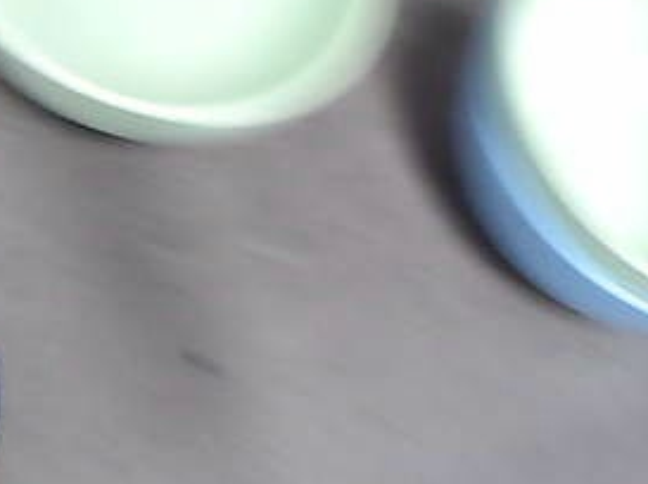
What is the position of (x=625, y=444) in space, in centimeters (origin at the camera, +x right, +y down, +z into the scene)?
(10.5, 7.0, 37.6)

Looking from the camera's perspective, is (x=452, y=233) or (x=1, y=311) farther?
(x=452, y=233)

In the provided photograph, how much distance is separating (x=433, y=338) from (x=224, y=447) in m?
0.082

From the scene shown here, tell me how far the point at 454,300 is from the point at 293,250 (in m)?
0.060

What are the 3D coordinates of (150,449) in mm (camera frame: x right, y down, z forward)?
(-50, 59, 317)

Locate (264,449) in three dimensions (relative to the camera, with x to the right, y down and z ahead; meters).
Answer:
(-0.018, 0.062, 0.329)

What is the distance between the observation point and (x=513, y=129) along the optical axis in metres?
0.333

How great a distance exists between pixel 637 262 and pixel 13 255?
186 millimetres

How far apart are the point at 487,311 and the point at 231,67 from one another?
0.402ft

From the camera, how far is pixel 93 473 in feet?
1.015

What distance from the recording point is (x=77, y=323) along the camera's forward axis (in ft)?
1.062

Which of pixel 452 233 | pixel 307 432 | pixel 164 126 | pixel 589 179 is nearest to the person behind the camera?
pixel 164 126

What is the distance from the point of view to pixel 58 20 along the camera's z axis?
0.353 meters

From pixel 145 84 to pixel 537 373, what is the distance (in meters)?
0.166

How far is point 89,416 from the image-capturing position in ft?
1.031

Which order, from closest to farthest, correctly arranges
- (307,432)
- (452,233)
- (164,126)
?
(164,126), (307,432), (452,233)

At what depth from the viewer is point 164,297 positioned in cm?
33.6

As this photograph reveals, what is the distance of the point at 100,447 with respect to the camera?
0.312 m

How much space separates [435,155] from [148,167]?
108 mm

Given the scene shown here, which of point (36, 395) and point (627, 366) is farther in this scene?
point (627, 366)

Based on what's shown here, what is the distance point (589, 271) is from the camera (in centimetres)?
32.9

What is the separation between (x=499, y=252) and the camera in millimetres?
389

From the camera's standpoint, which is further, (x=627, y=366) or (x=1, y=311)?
(x=627, y=366)
